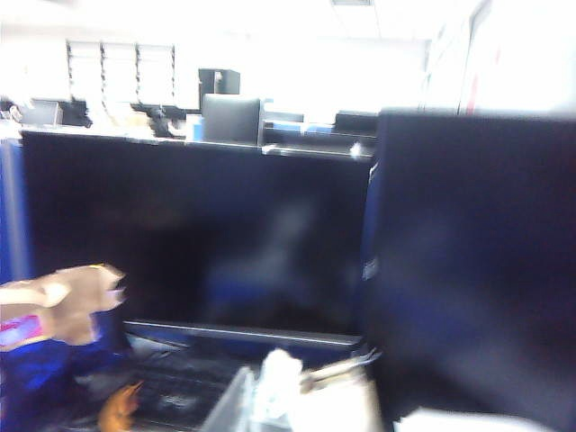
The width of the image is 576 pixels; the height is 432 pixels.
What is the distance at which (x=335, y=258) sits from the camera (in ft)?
2.503

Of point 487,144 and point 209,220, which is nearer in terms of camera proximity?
point 487,144

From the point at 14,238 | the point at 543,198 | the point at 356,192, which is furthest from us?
the point at 14,238

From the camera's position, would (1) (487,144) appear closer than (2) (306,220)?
Yes

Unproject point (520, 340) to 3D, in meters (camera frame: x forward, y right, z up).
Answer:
(0.619, 0.342, -0.190)

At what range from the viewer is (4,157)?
0.922 m

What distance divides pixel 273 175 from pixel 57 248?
1.421 feet

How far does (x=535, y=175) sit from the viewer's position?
57.4 centimetres

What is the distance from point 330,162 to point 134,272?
16.56 inches

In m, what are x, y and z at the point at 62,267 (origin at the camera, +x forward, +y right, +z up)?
(0.782, -0.438, -0.101)

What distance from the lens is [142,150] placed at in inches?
28.69

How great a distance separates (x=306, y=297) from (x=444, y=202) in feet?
1.029

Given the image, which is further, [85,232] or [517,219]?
[85,232]

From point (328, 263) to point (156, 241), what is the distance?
12.69 inches

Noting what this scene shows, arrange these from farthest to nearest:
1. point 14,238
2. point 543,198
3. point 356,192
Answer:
point 14,238 > point 356,192 > point 543,198

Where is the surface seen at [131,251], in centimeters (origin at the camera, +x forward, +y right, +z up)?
(76.7, -30.1, -6.9)

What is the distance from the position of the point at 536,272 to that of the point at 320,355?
39.7 centimetres

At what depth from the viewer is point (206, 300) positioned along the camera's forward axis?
0.781m

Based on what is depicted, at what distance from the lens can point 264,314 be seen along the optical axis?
2.580 ft

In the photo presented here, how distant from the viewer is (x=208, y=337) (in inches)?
34.18

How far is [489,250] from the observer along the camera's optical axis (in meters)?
0.611

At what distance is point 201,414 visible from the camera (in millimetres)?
715

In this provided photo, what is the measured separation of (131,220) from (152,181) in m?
0.086
